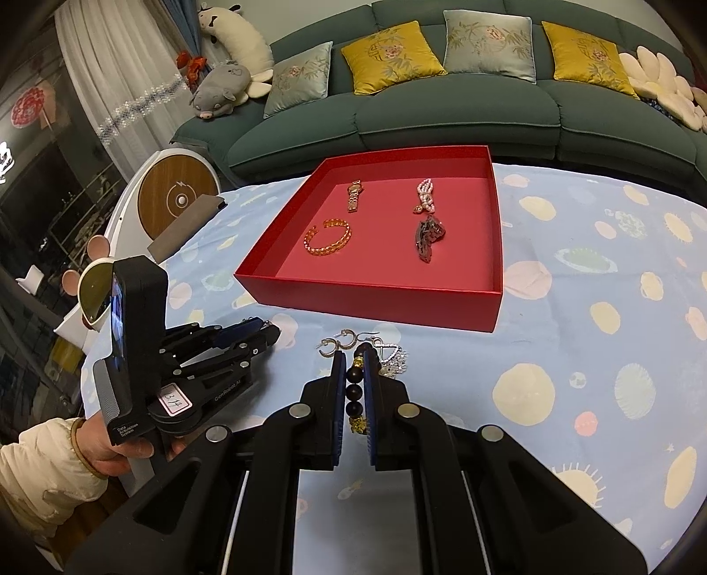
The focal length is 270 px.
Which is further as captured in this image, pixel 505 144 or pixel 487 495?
pixel 505 144

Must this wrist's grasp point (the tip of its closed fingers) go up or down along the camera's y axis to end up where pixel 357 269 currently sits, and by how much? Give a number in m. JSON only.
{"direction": "up", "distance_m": 0.054}

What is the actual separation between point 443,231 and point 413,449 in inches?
9.23

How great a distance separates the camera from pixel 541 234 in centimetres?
22.9

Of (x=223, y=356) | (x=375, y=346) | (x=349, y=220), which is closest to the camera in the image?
(x=223, y=356)

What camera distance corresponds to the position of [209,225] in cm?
50.1

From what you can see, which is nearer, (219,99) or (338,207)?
(338,207)

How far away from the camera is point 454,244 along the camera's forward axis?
258 millimetres

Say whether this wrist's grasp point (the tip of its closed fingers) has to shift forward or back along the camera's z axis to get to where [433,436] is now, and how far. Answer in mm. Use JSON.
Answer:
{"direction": "back", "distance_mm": 67}

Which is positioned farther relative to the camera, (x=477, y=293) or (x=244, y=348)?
(x=244, y=348)

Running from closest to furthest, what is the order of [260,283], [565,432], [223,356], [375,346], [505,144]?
[565,432] → [223,356] → [375,346] → [260,283] → [505,144]

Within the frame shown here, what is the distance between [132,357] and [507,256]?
0.997 feet

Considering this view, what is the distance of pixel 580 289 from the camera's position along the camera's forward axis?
7.04 inches

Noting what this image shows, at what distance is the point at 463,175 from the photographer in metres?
0.33

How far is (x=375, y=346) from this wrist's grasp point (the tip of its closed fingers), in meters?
0.09

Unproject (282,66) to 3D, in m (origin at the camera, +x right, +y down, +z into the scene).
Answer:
(-0.403, -1.237, 1.113)

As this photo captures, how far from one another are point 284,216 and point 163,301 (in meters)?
0.21

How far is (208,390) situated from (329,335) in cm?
11.6

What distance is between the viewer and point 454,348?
193 millimetres

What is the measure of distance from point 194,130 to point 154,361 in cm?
143.2

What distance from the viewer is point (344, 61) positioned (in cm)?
102.8

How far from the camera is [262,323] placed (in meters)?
0.26

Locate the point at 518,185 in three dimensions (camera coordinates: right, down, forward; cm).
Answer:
(21.3, -13.2, 28.8)

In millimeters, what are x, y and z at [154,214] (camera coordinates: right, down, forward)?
(-855, -310, 910)

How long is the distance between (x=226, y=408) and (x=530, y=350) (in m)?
0.26

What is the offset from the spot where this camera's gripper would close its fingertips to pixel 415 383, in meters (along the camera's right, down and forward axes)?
(0.043, 0.033, 0.056)

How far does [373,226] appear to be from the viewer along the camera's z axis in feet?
1.03
